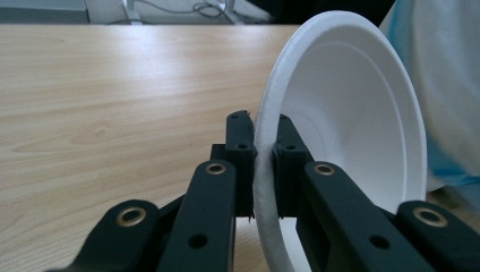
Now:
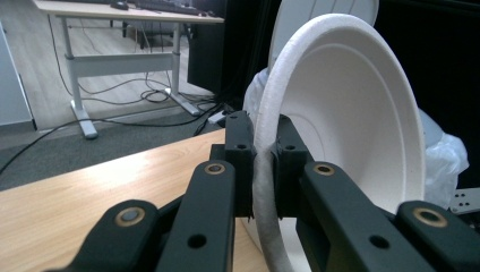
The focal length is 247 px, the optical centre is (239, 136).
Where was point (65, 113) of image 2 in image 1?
[116, 11]
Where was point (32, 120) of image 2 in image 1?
[85, 10]
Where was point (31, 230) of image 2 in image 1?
[100, 67]
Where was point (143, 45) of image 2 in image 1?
out of view
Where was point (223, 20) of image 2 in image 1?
out of view
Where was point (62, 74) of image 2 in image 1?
out of view
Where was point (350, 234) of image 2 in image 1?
on the gripper
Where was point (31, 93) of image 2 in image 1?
out of view
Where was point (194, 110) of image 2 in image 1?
hidden
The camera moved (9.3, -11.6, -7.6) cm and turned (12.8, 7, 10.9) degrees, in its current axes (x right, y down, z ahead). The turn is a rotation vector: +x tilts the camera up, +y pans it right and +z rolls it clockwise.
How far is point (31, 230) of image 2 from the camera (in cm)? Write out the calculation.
In image 1: (100, 67)
Lens distortion: small
Without the rotation = (100, 67) rotated by (-12.8, -7, -10.9) degrees = (55, 152)
Disparity in y = 152 - 230 = -78 px
Pixels from centre = 152 - 136 = 16 px
Depth = (focal length * move down - pixels from centre * move ahead) / disparity = (247 * (-11.6) - 16 * (-7.6)) / (-78) = (-2865.2 - (-121.6)) / (-78) = -2743.6 / (-78) = 35.2 cm
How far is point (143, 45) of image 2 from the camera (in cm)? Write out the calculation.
In image 1: out of view, so can't triangulate
Estimated depth ~ 294.3 cm
